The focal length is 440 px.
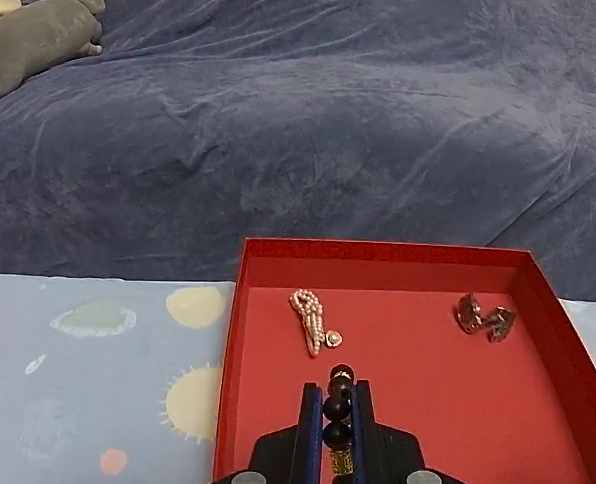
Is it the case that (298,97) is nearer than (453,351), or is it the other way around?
(453,351)

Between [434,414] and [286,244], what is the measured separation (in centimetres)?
16.5

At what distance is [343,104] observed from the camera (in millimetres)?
739

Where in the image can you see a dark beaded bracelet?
(339,416)

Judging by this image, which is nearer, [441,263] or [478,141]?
[441,263]

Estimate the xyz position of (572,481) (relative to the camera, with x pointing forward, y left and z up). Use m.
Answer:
(0.214, -0.178, -0.154)

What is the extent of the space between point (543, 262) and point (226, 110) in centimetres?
66.2

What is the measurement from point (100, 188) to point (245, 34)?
52.4 cm

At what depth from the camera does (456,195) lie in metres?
0.739

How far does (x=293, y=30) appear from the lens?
969 millimetres

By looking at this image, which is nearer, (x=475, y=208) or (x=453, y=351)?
(x=453, y=351)

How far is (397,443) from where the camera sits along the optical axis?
84 millimetres

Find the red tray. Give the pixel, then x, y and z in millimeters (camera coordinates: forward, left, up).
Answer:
(579, 352), at (252, -194, -73)

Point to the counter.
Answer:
[54, 380]

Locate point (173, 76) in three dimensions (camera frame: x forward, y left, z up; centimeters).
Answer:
(83.3, 25.8, 34.2)

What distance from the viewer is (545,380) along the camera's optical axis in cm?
28.4

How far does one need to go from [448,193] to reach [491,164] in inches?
3.81

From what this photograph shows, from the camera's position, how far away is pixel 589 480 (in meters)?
0.212

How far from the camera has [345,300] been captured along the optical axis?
0.350m

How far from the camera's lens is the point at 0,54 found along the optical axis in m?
0.745
